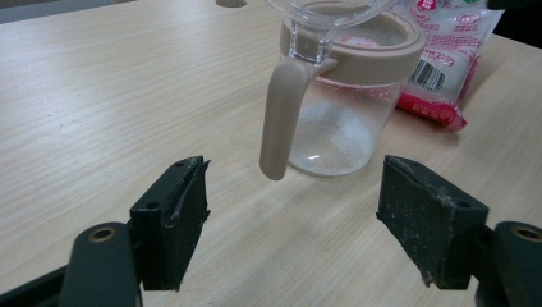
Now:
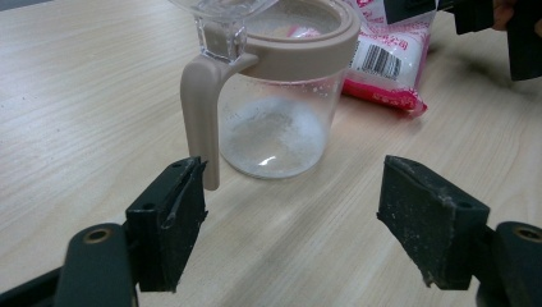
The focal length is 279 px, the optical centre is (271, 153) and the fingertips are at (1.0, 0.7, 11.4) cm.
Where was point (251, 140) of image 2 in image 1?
[304, 138]
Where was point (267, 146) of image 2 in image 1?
[319, 146]
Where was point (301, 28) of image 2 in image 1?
[357, 38]
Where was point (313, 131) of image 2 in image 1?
[362, 135]
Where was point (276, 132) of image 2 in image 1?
[327, 133]
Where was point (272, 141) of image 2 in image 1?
[324, 141]
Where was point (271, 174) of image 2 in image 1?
[323, 172]
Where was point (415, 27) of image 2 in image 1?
[465, 45]
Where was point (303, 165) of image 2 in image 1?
[353, 166]
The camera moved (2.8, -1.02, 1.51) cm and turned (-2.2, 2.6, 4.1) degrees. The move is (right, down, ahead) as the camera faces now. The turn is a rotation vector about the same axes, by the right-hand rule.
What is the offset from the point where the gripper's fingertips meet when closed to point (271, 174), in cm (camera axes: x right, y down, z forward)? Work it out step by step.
In image 1: (323, 172)
Lens distortion: small
Corrected for the turn = (323, 172) rotated by (2.2, -2.6, -4.1) degrees = (311, 158)
Parallax in x = 311 − 271 = 40 px
Pixels from centre = 311 − 271 = 40 px
Depth = (focal length × move right − pixels from centre × move ahead) / parallax = (279 × 2.8 − 40 × 1.51) / 40 = (781.2 − 60.4) / 40 = 720.8 / 40 = 18.0 cm
Right of the camera = (x − centre x) × depth / focal length = (271 − 271) × 18.0 / 279 = 0.0 cm
Down from the camera = (y − centre y) × depth / focal length = (174 − 153) × 18.0 / 279 = 1.4 cm
Offset = (right, down, depth) − fingertips = (0.0, 1.4, 18.0) − (1.0, 0.7, 11.4) = (-1.0, 0.7, 6.6) cm
Between the fingers? no
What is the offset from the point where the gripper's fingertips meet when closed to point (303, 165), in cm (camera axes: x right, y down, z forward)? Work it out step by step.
In image 1: (353, 166)
Lens distortion: small
Corrected for the turn = (353, 166) rotated by (2.2, -2.6, -4.1) degrees = (340, 150)
Parallax in x = 340 − 303 = 37 px
Pixels from centre = 340 − 271 = 69 px
Depth = (focal length × move right − pixels from centre × move ahead) / parallax = (279 × 2.8 − 69 × 1.51) / 37 = (781.2 − 104.19) / 37 = 677.01 / 37 = 18.3 cm
Right of the camera = (x − centre x) × depth / focal length = (303 − 271) × 18.3 / 279 = 2.1 cm
Down from the camera = (y − centre y) × depth / focal length = (165 − 153) × 18.3 / 279 = 0.8 cm
Offset = (right, down, depth) − fingertips = (2.1, 0.8, 18.3) − (1.0, 0.7, 11.4) = (1.1, 0.1, 6.9) cm
Between the fingers? no
